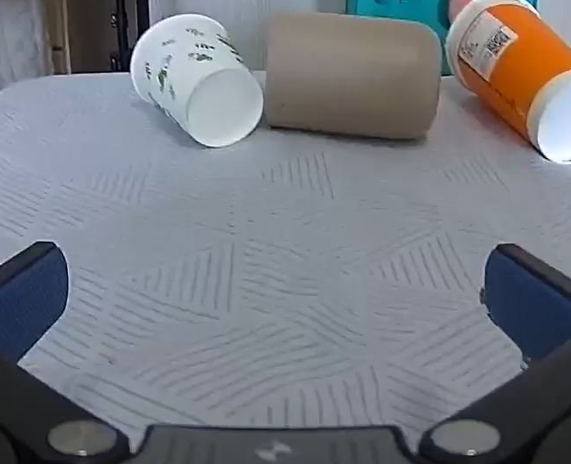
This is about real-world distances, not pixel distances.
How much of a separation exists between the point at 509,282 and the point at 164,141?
11.37 inches

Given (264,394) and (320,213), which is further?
(320,213)

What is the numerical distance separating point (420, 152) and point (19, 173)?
234mm

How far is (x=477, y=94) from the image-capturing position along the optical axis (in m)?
0.44

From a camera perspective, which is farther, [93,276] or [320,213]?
[320,213]

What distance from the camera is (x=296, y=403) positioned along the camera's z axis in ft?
0.67

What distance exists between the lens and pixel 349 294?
10.32 inches

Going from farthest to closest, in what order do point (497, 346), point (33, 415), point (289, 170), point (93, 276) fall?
point (289, 170) > point (93, 276) > point (497, 346) > point (33, 415)

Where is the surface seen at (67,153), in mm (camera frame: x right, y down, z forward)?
(-128, -43, 367)

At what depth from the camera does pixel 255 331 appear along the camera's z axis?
23.8 cm

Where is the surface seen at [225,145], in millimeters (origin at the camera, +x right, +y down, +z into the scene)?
(-36, -52, 390)

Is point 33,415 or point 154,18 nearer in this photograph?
point 33,415

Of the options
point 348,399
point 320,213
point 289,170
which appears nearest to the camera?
point 348,399

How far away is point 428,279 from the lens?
0.27 m

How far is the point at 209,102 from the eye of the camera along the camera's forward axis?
1.221 ft

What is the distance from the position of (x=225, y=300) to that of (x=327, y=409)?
72mm

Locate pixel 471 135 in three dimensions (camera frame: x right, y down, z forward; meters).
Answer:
(0.122, -0.060, 0.412)

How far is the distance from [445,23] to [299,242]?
2.366 ft

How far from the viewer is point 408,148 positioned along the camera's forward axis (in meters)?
0.39

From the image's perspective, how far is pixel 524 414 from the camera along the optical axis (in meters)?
0.07

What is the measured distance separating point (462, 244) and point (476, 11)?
0.22 metres

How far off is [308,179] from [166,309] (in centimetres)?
13.2

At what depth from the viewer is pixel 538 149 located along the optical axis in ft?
1.23
